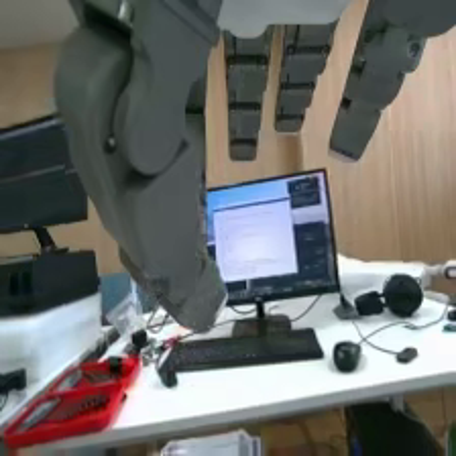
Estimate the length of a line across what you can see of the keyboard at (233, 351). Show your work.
Real size ≈ 43.0 cm
Edges: (169, 357), (319, 343)
Apparent size = √((319 - 169)² + (357 - 343)²) = 151 px
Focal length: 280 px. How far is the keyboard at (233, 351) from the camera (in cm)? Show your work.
Distance from the camera = focal length · real size / apparent size = 280 · 43.0 / 151 = 79.7 cm
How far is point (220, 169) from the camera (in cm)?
264.3
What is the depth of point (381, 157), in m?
2.526
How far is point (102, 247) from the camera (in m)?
2.636
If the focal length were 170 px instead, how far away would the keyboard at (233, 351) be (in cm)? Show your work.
Distance from the camera = focal length · real size / apparent size = 170 · 43.0 / 151 = 48.4 cm
